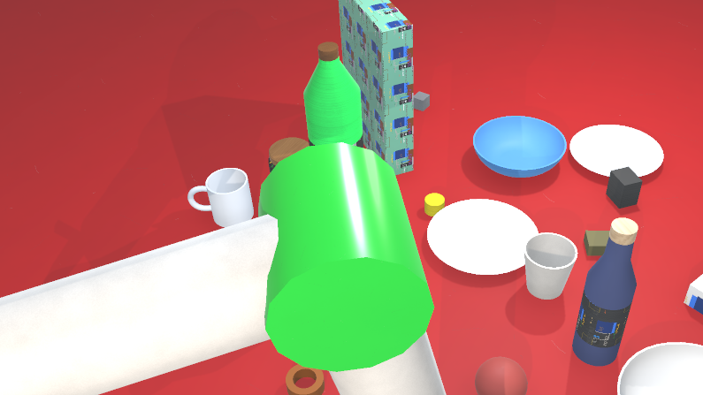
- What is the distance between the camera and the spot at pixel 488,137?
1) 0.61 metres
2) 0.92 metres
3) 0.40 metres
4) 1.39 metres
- 4) 1.39 metres
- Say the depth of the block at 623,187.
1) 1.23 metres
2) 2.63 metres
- 1) 1.23 metres
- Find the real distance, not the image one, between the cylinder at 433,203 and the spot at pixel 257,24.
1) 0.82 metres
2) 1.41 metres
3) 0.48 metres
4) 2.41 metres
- 1) 0.82 metres
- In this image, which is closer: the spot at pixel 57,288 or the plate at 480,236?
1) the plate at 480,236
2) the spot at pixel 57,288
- 2) the spot at pixel 57,288
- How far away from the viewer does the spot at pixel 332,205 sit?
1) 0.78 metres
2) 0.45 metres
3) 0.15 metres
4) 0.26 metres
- 2) 0.45 metres
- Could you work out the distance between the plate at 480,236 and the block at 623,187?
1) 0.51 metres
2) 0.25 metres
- 2) 0.25 metres
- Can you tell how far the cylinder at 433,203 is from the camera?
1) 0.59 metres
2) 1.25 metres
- 2) 1.25 metres
